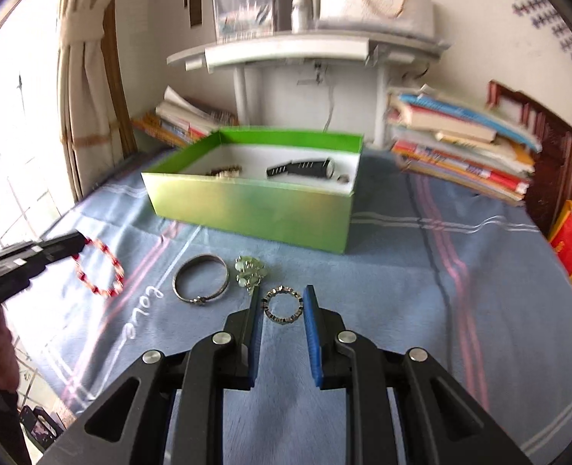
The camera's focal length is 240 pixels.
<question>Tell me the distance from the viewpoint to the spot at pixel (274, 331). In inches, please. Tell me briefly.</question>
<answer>The depth is 7.1 inches.</answer>
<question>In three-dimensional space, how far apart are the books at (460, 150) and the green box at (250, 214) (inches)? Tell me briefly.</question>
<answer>That's roughly 14.2 inches.</answer>
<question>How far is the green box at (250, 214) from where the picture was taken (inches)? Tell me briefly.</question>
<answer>Approximately 9.9 inches.</answer>
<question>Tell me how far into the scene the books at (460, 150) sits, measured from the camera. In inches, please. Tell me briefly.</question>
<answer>11.9 inches.</answer>
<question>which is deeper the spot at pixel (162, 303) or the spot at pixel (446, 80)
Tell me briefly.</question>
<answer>I think the spot at pixel (446, 80).</answer>
